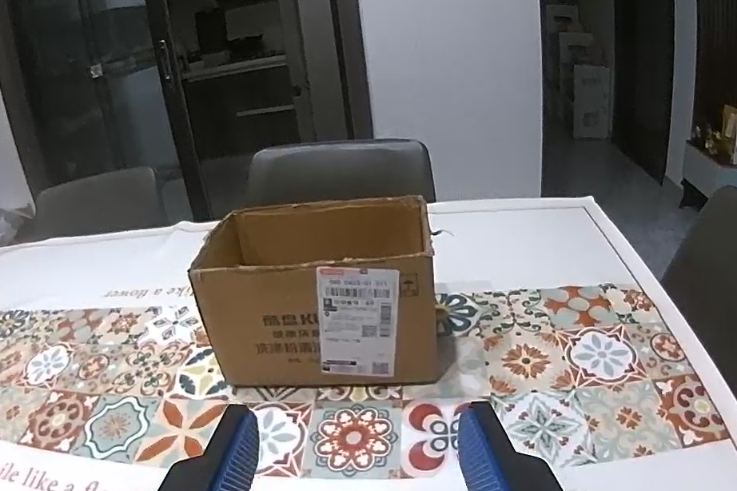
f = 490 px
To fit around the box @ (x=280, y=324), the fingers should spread 22.9 cm.
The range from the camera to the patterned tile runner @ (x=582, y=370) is 48.7 cm.
